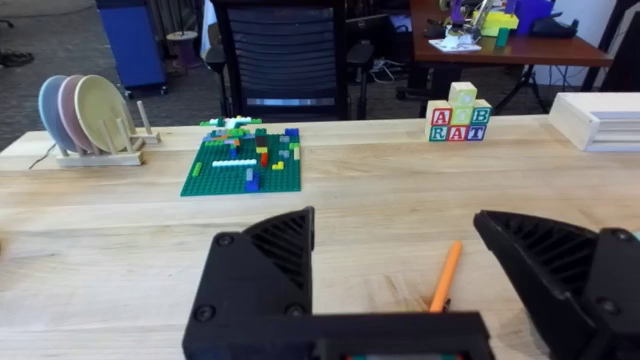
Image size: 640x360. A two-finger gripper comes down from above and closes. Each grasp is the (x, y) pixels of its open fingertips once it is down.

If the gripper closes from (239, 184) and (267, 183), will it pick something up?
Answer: Yes

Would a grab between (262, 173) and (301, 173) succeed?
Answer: No

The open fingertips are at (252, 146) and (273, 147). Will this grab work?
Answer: Yes

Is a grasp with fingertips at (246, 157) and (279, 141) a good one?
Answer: Yes

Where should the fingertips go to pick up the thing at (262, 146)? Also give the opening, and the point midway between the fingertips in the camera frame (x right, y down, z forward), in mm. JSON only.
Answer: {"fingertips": [[250, 153], [274, 151]], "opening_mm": 36, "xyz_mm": [-82, -48, 546]}

